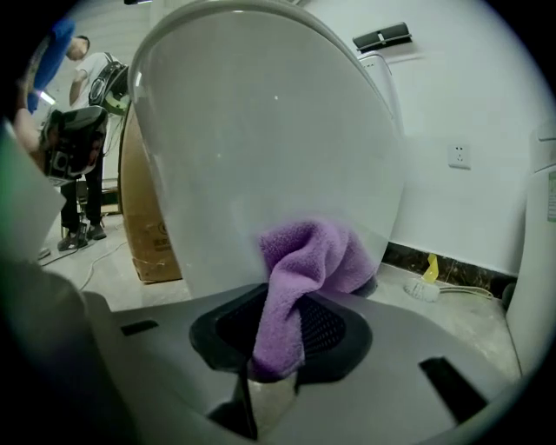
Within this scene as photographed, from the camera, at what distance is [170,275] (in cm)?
32.2

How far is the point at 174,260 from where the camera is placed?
0.326 meters

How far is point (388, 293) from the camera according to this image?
30.7 centimetres

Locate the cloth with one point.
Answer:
(305,262)

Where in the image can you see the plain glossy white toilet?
[261,130]

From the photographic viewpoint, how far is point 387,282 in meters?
0.354

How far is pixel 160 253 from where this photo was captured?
303 mm

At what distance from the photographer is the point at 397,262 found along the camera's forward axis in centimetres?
41.4
